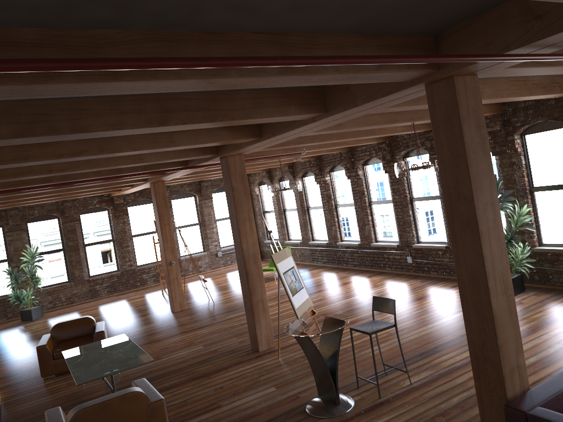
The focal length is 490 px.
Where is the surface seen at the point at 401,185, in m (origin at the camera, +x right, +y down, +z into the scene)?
(2.74, -0.07, 11.16)

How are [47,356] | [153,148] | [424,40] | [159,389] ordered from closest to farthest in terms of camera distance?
1. [424,40]
2. [153,148]
3. [159,389]
4. [47,356]

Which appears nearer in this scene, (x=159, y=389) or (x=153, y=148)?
(x=153, y=148)

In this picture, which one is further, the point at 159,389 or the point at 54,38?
the point at 159,389

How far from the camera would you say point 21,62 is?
5.64 feet

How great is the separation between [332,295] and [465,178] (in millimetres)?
7143

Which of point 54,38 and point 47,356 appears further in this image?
point 47,356

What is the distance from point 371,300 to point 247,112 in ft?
20.3

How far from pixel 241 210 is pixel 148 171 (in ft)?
6.76

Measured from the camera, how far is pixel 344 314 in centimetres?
885

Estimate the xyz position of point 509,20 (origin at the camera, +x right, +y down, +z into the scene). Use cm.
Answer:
(146, -108, 312)

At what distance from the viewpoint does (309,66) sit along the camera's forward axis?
3.06 m

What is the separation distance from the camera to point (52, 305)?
47.4 ft

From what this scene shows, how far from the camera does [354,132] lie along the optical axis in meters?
8.80

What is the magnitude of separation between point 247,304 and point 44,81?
5.88 meters

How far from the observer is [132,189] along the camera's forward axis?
525 inches

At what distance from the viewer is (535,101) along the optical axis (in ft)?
26.5

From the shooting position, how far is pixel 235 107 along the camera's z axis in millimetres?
4416

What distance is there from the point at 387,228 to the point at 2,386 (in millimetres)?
8526

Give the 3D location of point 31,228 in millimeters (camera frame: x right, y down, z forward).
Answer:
(-7454, 1185, 14497)

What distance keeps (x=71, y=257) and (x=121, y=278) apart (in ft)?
5.33

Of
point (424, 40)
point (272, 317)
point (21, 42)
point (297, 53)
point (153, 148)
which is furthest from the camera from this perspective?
point (272, 317)

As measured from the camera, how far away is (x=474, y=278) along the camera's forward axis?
3799 mm
